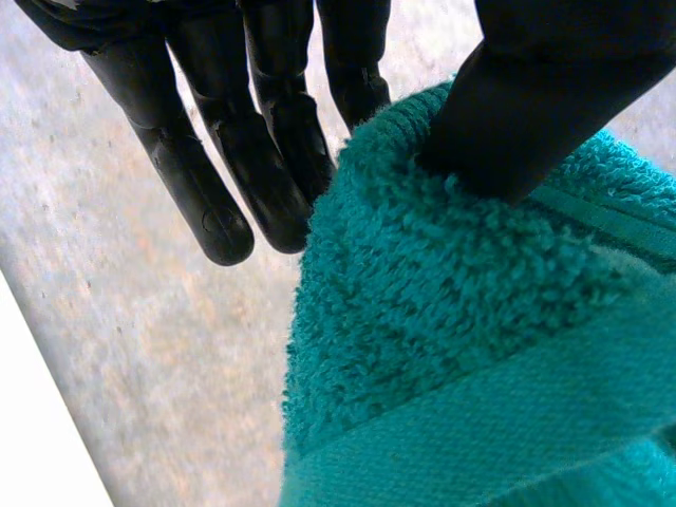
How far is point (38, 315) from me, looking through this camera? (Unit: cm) 68.5 cm.
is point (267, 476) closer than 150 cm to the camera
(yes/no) Yes.
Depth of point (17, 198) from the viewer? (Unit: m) 0.690 m.
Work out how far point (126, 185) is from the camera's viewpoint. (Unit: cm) 71.9 cm.
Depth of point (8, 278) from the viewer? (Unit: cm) 68.1 cm.
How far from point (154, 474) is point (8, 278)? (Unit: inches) 16.1 in.
